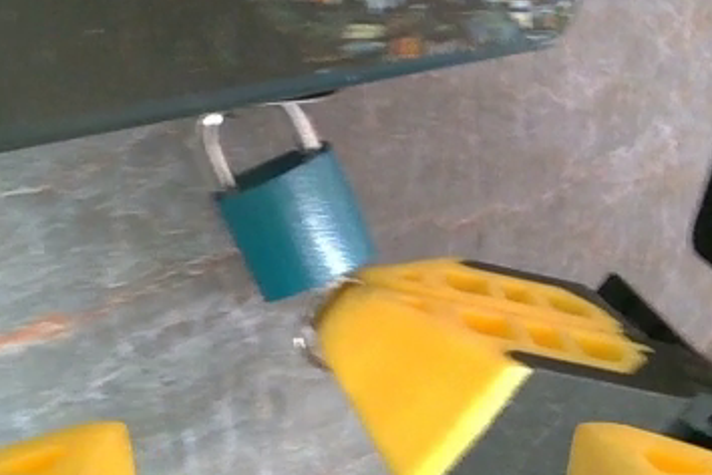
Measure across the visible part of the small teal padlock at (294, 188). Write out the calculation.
Real size ≈ 2.4 cm
Opposite edges: (223, 219), (340, 169)
Size in pixels = √((340 − 223)² + (219 − 169)²) = 127 px
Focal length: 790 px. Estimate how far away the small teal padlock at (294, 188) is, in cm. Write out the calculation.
Distance = focal length × real size ÷ size in pixels = 790 × 2.4 ÷ 127 = 14.9 cm
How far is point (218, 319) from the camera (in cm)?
21.7
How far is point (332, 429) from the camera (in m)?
0.259
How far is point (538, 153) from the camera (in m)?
0.342
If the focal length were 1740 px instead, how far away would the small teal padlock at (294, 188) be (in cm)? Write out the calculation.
Distance = focal length × real size ÷ size in pixels = 1740 × 2.4 ÷ 127 = 32.9 cm
